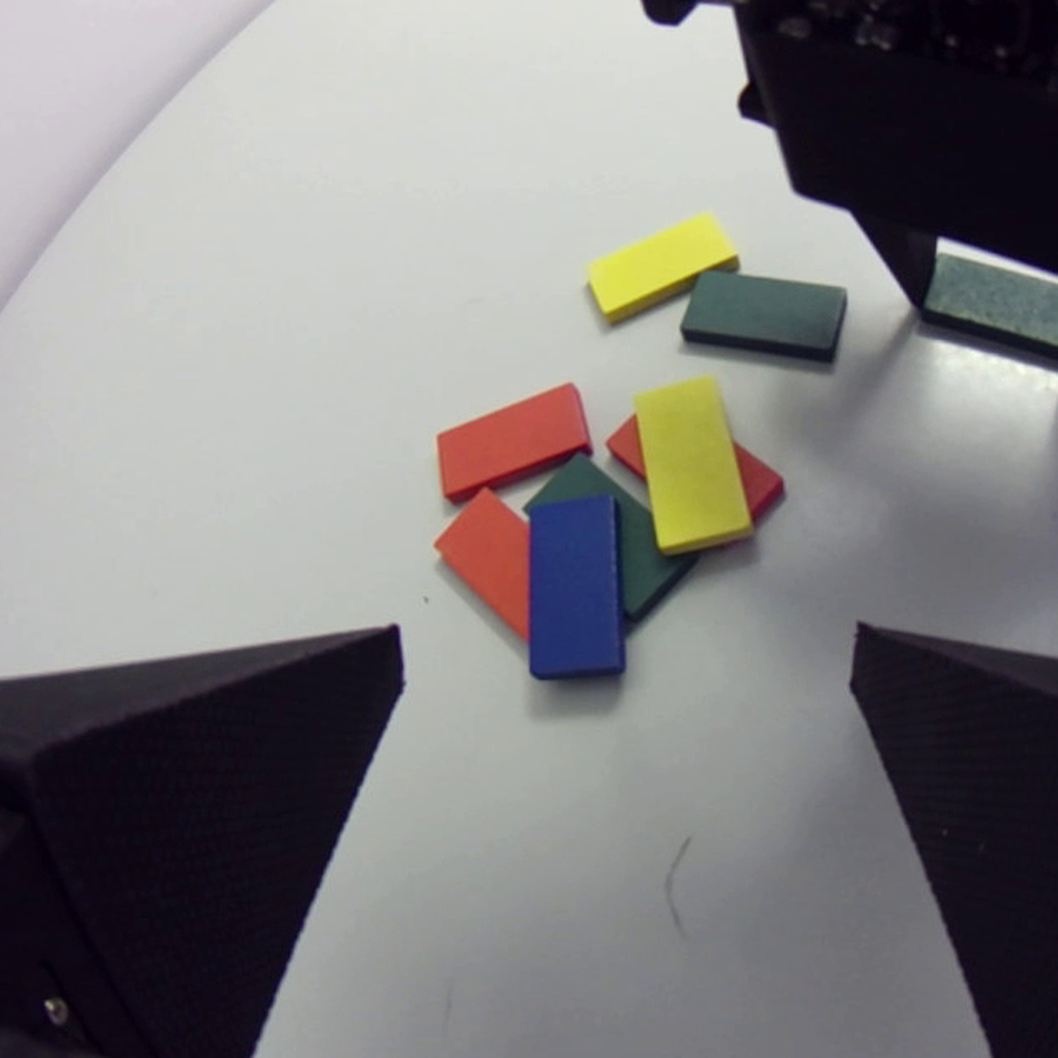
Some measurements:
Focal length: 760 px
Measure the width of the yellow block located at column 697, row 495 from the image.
Probably around 2.1cm.
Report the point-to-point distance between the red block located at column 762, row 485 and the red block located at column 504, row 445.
Close to 7.0cm.
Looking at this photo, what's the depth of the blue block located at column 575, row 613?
About 16.5cm from the camera.
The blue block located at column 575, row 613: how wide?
I'd put it at 2.0cm.
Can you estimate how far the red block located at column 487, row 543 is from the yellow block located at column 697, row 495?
That's roughly 5.5cm.
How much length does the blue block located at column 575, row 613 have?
It comes to about 4.1cm.
